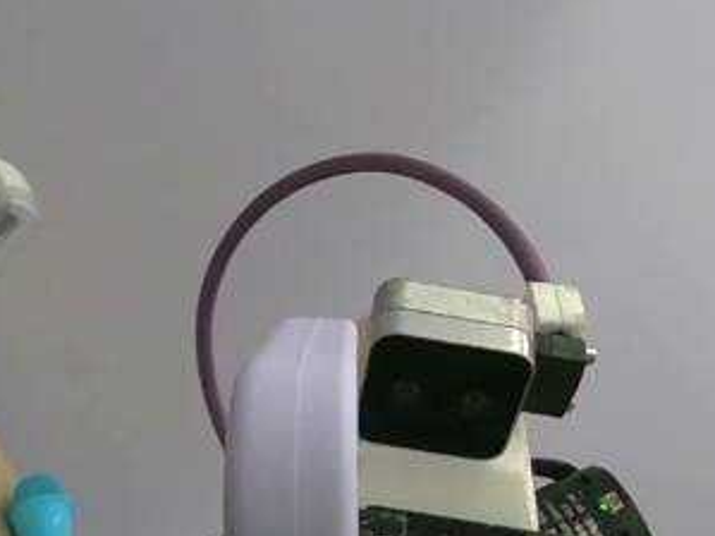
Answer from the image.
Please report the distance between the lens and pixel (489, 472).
Roughly 27.2 cm.
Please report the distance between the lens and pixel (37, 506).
Roughly 79.0 cm.
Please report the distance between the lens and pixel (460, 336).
Roughly 25.7 cm.
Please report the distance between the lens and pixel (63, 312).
Roughly 90.9 cm.
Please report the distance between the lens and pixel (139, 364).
Roughly 89.1 cm.
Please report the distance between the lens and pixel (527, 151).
Roughly 88.1 cm.
